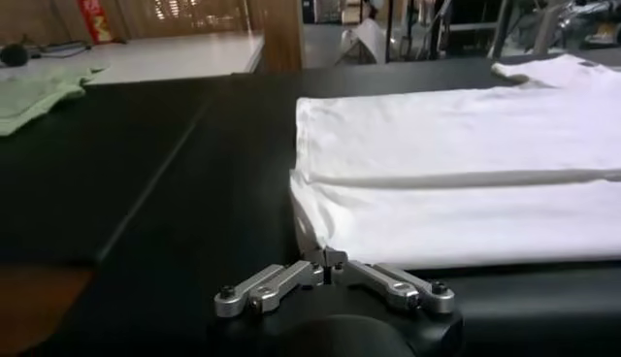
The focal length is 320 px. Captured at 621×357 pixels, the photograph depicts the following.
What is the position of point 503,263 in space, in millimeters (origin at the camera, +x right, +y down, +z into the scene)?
(151, 66, 250)

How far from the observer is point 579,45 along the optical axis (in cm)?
271.2

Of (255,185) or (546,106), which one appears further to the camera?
(546,106)

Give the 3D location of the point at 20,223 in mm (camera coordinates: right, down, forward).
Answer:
(-284, 43, 309)

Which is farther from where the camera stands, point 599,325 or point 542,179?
point 542,179

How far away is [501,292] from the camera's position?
0.717 feet

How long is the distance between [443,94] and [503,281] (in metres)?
0.318

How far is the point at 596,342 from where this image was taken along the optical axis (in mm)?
186

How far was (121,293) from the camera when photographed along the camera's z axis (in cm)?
23.3

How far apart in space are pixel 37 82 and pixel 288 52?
720 mm

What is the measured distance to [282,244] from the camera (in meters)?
0.265

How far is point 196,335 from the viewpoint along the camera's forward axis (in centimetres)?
20.3

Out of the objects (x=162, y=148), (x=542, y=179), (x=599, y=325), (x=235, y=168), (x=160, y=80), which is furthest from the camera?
(x=160, y=80)

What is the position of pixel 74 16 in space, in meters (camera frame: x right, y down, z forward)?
(-0.924, -0.638, 1.232)

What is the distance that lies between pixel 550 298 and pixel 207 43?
1093 mm

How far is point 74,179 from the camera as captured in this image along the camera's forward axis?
371mm

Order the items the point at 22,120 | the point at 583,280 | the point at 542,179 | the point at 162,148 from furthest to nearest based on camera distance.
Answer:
the point at 22,120 > the point at 162,148 > the point at 542,179 > the point at 583,280

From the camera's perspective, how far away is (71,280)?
248 millimetres

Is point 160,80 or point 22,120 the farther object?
point 160,80

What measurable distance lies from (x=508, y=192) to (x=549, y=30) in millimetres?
1798

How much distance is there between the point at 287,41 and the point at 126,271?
40.41 inches

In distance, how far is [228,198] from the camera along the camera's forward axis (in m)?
0.322

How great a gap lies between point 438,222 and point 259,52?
82.0cm
